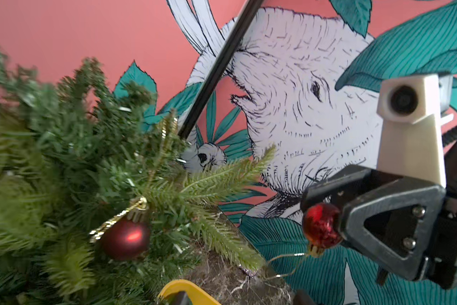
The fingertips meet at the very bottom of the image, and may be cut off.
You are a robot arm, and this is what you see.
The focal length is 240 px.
Prompt: Robot, is the small shiny dark-red ball near column 320, row 218 under 10 cm from your finger tips? True or false?
Response: True.

